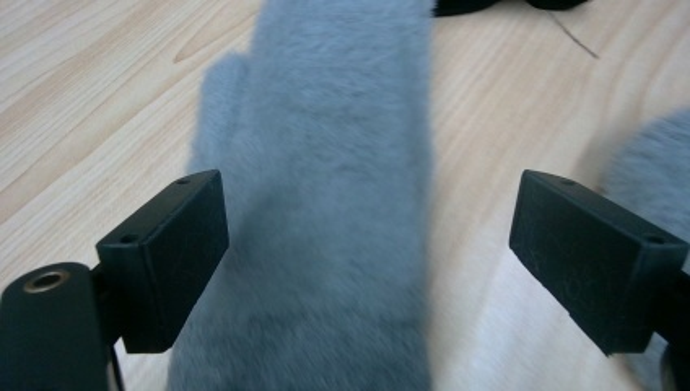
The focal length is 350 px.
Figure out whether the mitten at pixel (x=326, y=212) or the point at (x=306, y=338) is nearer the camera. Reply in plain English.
The point at (x=306, y=338), by the look of it.
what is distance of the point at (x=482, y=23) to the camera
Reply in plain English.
I'd estimate 17.7 cm.
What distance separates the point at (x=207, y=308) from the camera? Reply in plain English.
That's 12.0 cm.
